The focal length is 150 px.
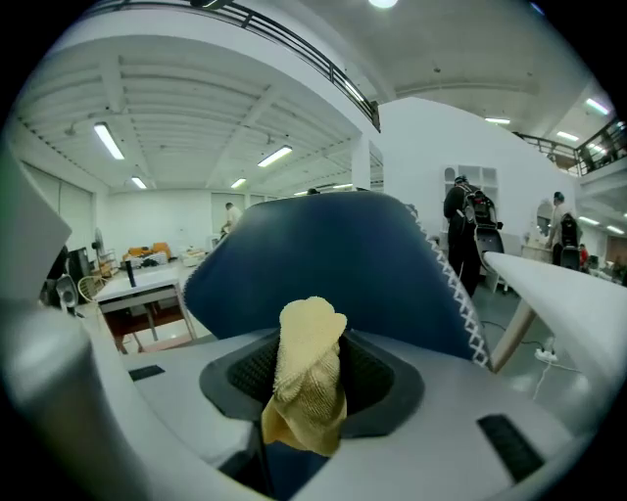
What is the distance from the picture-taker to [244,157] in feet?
10.29

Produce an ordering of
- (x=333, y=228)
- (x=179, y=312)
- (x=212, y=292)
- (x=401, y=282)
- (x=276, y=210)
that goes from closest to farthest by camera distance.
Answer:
(x=401, y=282)
(x=333, y=228)
(x=276, y=210)
(x=212, y=292)
(x=179, y=312)

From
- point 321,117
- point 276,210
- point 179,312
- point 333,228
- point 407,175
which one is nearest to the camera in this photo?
point 333,228

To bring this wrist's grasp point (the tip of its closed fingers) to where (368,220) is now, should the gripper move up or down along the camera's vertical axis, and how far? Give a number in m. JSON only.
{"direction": "up", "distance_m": 0.084}

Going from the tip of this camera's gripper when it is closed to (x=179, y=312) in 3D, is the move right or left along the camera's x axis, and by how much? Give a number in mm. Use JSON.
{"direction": "left", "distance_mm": 1049}

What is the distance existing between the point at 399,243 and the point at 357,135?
9.706ft

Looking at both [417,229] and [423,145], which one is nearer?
[417,229]

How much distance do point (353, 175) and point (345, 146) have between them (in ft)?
3.46

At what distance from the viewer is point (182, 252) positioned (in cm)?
397.0

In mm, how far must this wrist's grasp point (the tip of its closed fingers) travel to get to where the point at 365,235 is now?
92

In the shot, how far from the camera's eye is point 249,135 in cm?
228.4

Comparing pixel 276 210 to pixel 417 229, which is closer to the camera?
pixel 417 229

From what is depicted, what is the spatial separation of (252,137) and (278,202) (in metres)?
3.33

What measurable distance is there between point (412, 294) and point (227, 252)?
0.27 metres

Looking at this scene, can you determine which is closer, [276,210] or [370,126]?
[276,210]

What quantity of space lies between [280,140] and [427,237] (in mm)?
3527

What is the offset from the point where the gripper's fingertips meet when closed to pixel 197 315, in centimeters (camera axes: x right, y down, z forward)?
(-23.5, 7.6, 14.3)

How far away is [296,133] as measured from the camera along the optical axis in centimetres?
241.5

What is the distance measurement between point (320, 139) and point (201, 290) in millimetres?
3508

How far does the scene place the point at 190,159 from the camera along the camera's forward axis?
8.672 feet

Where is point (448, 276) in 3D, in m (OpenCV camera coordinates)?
(0.103, 0.017, 0.089)

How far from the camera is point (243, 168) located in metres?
3.85

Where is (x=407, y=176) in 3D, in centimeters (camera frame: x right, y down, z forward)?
(180.2, -149.0, 237.3)

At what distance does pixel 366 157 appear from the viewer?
2.20 meters

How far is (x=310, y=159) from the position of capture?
345.1 cm

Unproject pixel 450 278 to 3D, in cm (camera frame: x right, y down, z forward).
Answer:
(10.4, 1.9, 8.8)

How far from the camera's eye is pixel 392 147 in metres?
2.48
